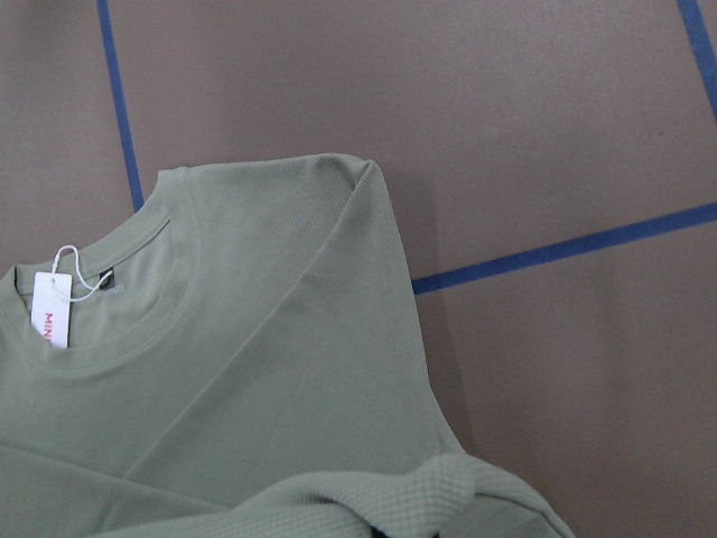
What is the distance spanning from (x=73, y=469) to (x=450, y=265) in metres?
0.33

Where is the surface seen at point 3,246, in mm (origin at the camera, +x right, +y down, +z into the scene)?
(-307, -18, 446)

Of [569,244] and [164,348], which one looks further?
[164,348]

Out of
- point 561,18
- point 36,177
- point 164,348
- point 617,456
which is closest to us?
point 617,456

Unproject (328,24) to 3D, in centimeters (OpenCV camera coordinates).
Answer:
(-2.2, -17.4, 37.1)

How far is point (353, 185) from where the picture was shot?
35.2 centimetres

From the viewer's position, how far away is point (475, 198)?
0.33 metres

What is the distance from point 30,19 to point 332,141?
0.31 m

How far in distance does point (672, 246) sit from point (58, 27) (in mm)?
502

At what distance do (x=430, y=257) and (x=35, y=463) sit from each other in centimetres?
36.2

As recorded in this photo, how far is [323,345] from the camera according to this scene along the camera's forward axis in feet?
1.15

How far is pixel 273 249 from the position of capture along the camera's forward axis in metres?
0.37

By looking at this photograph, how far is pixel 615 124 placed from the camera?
31.3 cm

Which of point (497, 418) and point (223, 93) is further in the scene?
point (223, 93)

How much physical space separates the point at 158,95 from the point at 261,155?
4.19 inches

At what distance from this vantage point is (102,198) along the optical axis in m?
0.42

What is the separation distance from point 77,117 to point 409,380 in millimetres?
346

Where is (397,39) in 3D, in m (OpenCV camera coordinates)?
(0.026, -0.156, 0.355)

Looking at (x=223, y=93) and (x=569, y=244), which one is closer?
(x=569, y=244)

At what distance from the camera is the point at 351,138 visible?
361 mm

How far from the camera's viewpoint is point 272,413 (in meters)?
0.36

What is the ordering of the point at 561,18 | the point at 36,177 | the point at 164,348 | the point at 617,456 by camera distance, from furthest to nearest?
the point at 36,177 → the point at 164,348 → the point at 561,18 → the point at 617,456

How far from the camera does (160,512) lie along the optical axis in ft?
1.24
